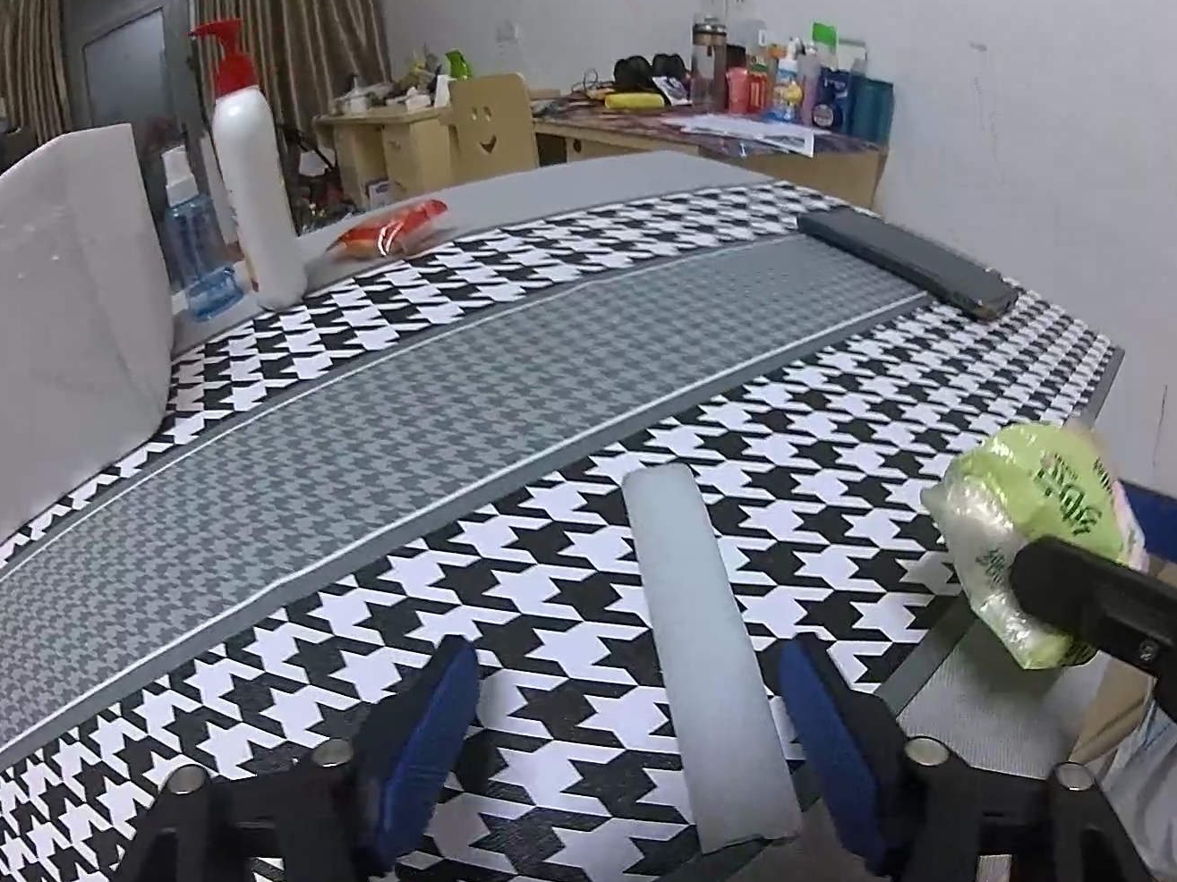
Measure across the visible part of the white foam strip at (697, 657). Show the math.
Actual span ~ 2.2 cm
Opposite edges: (662, 666), (751, 644)
Apparent span = sqrt((751 - 662)**2 + (666 - 644)**2) = 92 px
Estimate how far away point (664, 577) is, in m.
0.138
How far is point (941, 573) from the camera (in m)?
0.150
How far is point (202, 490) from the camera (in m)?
0.172
